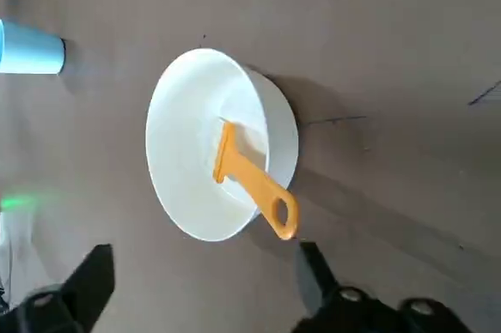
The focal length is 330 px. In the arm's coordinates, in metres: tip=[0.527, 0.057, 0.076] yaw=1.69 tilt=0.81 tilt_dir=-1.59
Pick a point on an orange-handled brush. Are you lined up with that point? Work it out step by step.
Orange-handled brush: at (249, 178)
Going straight down, the gripper lands at: (301, 215)
Offset right in the picture ≈ -0.003 m
Offset up in the picture ≈ 0.029 m
Picture right, in the arm's axes = (cos(yaw), sin(yaw)) = (cos(1.69), sin(1.69)) = (-0.119, 0.993)
Picture up, in the arm's axes = (-sin(yaw), cos(yaw)) = (-0.993, -0.119)
Move = offset right * picture right + offset up * picture up = -0.003 * (-0.119, 0.993) + 0.029 * (-0.993, -0.119) = (-0.028, -0.006) m
New position = tip + move = (0.527, 0.057) + (-0.028, -0.006) = (0.499, 0.051) m
Length of the move = sqrt((-0.028)^2 + (-0.006)^2) = 0.029 m
Lined up (within 0.02 m)? 0.029 >= 0.02, so no
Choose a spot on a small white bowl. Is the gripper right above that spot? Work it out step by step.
Small white bowl: at (184, 129)
Going straight down, the gripper lands at: (301, 215)
Offset right in the picture ≈ -0.088 m
Offset up in the picture ≈ 0.054 m
Picture right, in the arm's axes = (cos(yaw), sin(yaw)) = (cos(1.69), sin(1.69)) = (-0.119, 0.993)
Picture up, in the arm's axes = (-sin(yaw), cos(yaw)) = (-0.993, -0.119)
Move = offset right * picture right + offset up * picture up = -0.088 * (-0.119, 0.993) + 0.054 * (-0.993, -0.119) = (-0.043, -0.094) m
New position = tip + move = (0.527, 0.057) + (-0.043, -0.094) = (0.484, -0.037) m
Length of the move = sqrt((-0.043)^2 + (-0.094)^2) = 0.103 m
Lined up (within 0.02 m)? 0.103 >= 0.02, so no
